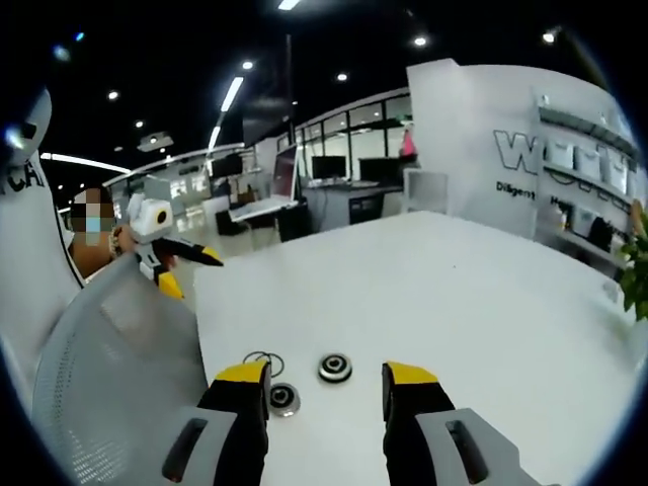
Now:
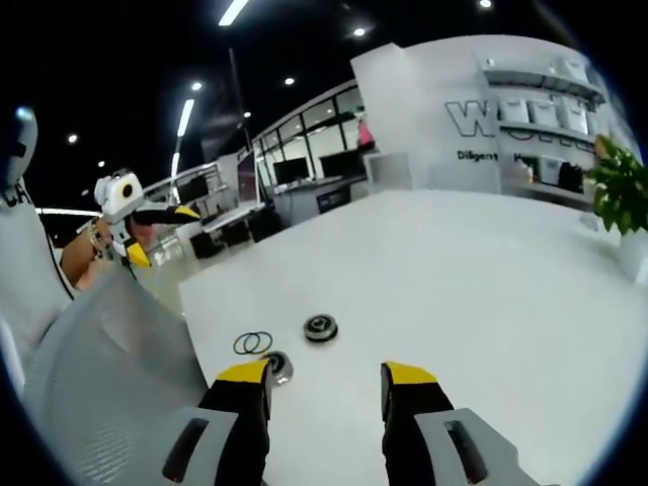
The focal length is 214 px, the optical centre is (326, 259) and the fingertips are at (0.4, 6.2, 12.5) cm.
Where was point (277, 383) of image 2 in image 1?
[283, 415]
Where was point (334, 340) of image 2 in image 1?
[347, 381]
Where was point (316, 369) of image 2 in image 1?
[326, 407]
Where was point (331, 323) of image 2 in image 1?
[346, 365]
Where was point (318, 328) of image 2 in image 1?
[333, 369]
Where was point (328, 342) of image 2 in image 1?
[341, 384]
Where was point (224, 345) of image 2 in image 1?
[232, 354]
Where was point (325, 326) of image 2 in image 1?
[340, 368]
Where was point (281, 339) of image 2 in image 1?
[293, 369]
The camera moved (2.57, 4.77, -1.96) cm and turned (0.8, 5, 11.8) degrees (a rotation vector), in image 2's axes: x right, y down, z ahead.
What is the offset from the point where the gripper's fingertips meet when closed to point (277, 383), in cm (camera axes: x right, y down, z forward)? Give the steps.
Match in image 1: (283, 415)
Lens distortion: too large to triangulate
Depth ≈ 20.1 cm
Right of the camera ≈ -5.3 cm
Down from the camera ≈ 13.5 cm
Offset = (right, down, depth) - fingertips = (-5.3, 13.5, 20.1) - (0.4, 6.2, 12.5) = (-5.7, 7.3, 7.6) cm
Is that point where the fingertips would close? no
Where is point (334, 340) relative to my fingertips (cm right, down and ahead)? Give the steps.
Match in image 1: (347, 381)
Lens distortion: too large to triangulate
Depth ≈ 25.5 cm
Right of the camera ≈ 1.0 cm
Down from the camera ≈ 10.2 cm
Offset = (right, down, depth) - fingertips = (1.0, 10.2, 25.5) - (0.4, 6.2, 12.5) = (0.6, 4.0, 13.0) cm
Is that point where the fingertips would close? no
